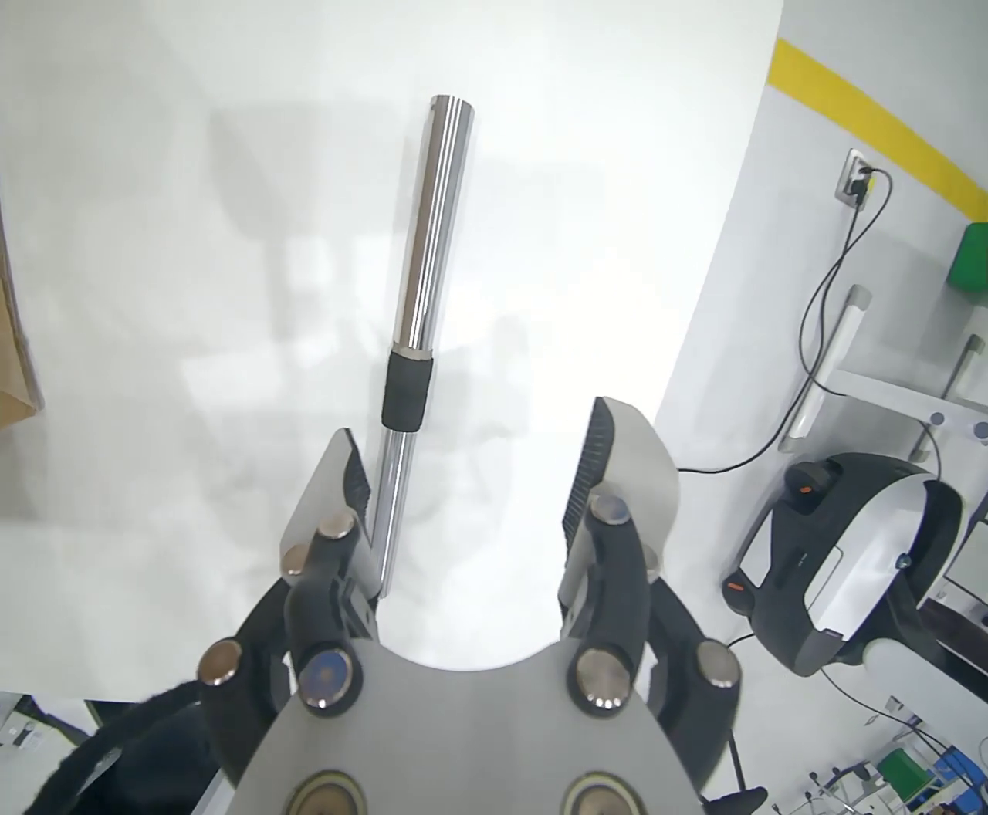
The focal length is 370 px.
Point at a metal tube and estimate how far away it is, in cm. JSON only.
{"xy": [430, 231], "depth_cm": 13.7}
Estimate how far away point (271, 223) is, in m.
0.139
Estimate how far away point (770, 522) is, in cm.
104.2
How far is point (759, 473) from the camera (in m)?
1.030
